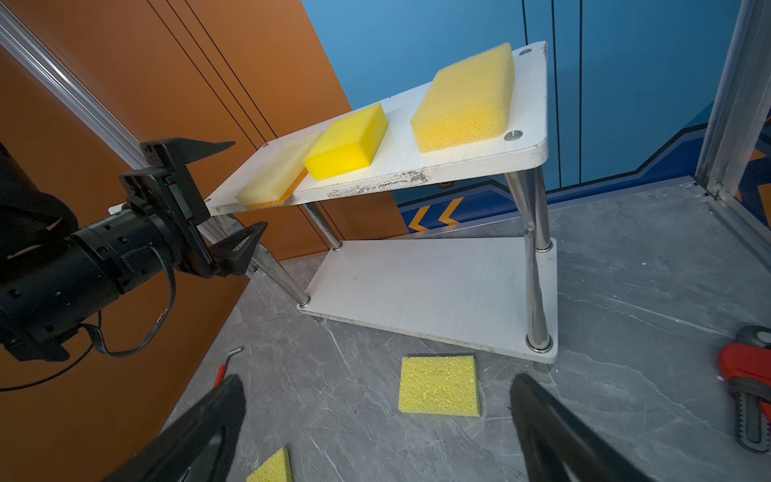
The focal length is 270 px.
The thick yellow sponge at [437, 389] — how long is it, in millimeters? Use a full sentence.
The object referred to as the thick yellow sponge at [437, 389] is roughly 121 mm long.
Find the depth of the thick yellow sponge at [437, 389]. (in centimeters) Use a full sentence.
From the viewpoint of this photo, the thick yellow sponge at [437, 389] is 42.5 cm away.
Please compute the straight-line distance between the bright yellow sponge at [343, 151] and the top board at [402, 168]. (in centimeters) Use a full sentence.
Measured point to point, the bright yellow sponge at [343, 151] and the top board at [402, 168] are 6.6 cm apart.
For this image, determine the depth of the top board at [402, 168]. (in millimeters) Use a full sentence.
The distance from the camera to the top board at [402, 168] is 234 mm.
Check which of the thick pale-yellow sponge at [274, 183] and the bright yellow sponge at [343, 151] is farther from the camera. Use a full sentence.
In this photo, of the thick pale-yellow sponge at [274, 183] and the bright yellow sponge at [343, 151], the more distant one is the thick pale-yellow sponge.
